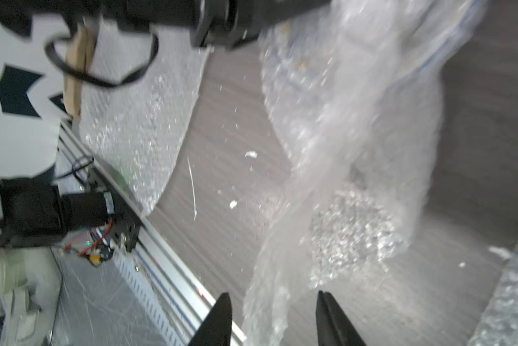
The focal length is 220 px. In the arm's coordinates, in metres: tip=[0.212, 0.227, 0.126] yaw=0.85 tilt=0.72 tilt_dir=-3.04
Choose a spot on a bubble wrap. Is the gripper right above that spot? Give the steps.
Bubble wrap: at (134, 118)
Where the gripper would land: (350, 243)
Gap right in the image ~ -0.353 m
Gap up in the image ~ 0.138 m
Image right, in the arm's axes = (cos(yaw), sin(yaw)) = (cos(0.85), sin(0.85)) = (0.660, 0.751)
Image up, in the arm's axes = (-sin(yaw), cos(yaw)) = (-0.751, 0.660)
Move = gap right * image right + gap up * image up = -0.353 * (0.660, 0.751) + 0.138 * (-0.751, 0.660) = (-0.337, -0.174) m
Target = tip + move = (0.212, 0.227) + (-0.337, -0.174) = (-0.125, 0.053) m
Length of the move = sqrt((-0.337)**2 + (-0.174)**2) = 0.379 m
Lined up (within 0.02 m)? 0.379 >= 0.02, so no
